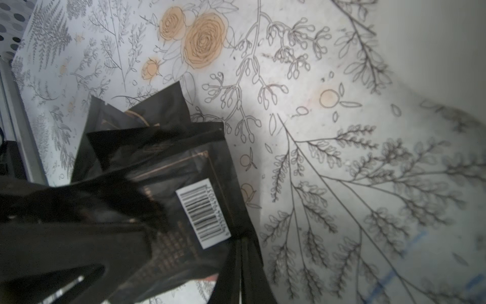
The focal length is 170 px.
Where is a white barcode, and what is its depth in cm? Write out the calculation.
Pixel: (196, 195)
Opposite edges: (191, 184), (217, 243)
Size in the image = sqrt((217 - 191)**2 + (243 - 184)**2) = 64 px
Actual size ~ 3.4 cm
Depth = focal length * actual size / size in the image = 170 * 3.4 / 64 = 9.0 cm
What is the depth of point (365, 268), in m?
0.076
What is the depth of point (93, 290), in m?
0.065
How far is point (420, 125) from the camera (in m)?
0.072
